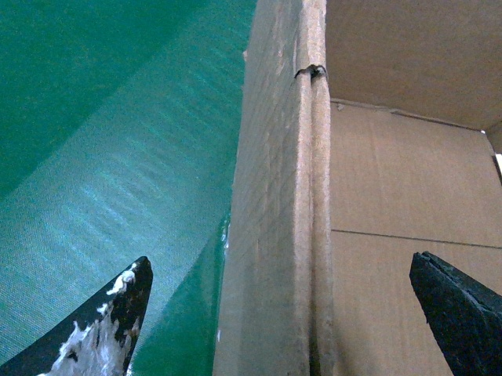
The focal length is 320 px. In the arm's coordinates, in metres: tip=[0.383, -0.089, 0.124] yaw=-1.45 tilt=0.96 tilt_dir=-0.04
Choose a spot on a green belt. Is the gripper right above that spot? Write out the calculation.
Green belt: at (95, 157)
Where the gripper would land: (285, 267)
Gap right in the image ≈ -0.115 m
Gap up in the image ≈ 0.123 m
Image right, in the arm's axes = (cos(yaw), sin(yaw)) = (cos(-1.45), sin(-1.45)) = (0.121, -0.993)
Image up, in the arm's axes = (-sin(yaw), cos(yaw)) = (0.993, 0.121)
Move = gap right × image right + gap up × image up = -0.115 × (0.121, -0.993) + 0.123 × (0.993, 0.121) = (0.108, 0.129) m
Goal = tip + move = (0.383, -0.089) + (0.108, 0.129) = (0.491, 0.040) m
Distance to move = √(0.108² + 0.129²) = 0.168 m
Lined up (within 0.02 m)? 0.168 ≥ 0.02, so no
